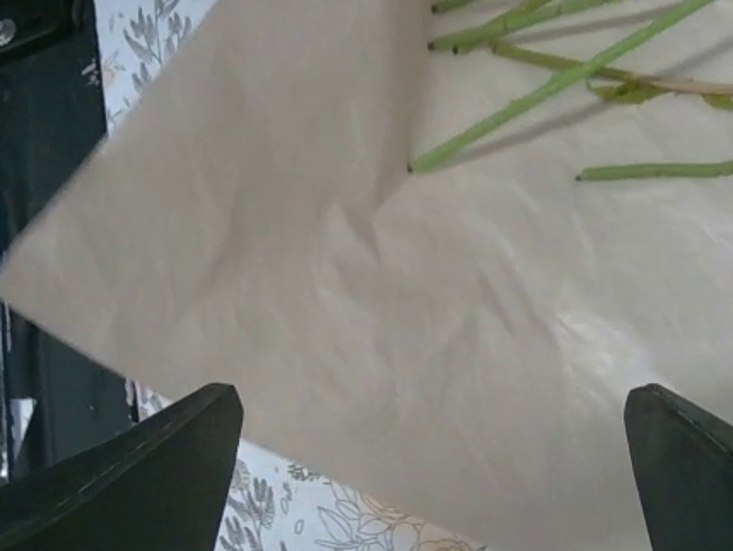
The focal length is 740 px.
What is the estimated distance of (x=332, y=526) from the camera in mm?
281

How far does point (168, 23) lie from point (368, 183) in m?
0.159

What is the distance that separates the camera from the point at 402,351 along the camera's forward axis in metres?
0.294

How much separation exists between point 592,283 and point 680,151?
63 mm

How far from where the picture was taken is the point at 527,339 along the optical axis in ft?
0.916

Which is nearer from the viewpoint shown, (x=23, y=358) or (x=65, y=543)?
(x=65, y=543)

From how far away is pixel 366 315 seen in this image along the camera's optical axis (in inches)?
11.79

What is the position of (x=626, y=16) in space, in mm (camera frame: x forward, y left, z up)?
(304, -109, 108)

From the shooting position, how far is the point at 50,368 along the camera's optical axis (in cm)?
34.2

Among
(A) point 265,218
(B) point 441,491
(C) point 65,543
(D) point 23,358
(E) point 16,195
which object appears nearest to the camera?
(C) point 65,543

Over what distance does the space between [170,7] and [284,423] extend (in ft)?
0.743

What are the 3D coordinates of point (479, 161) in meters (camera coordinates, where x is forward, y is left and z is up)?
(0.307, -0.047, 0.047)

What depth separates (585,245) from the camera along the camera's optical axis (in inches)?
11.13

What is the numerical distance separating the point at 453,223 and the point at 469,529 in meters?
0.120

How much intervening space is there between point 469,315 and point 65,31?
26.7 centimetres

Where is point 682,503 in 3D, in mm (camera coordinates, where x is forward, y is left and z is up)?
(113, -51, -37)

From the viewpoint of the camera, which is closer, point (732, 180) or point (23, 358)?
point (732, 180)

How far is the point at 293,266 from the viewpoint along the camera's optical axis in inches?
11.88

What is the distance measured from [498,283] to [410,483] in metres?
0.084

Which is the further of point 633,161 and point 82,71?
point 82,71

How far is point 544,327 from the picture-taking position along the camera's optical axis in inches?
10.97

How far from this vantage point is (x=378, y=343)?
0.297 meters

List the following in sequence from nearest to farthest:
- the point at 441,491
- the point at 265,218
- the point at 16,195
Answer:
the point at 441,491 → the point at 265,218 → the point at 16,195
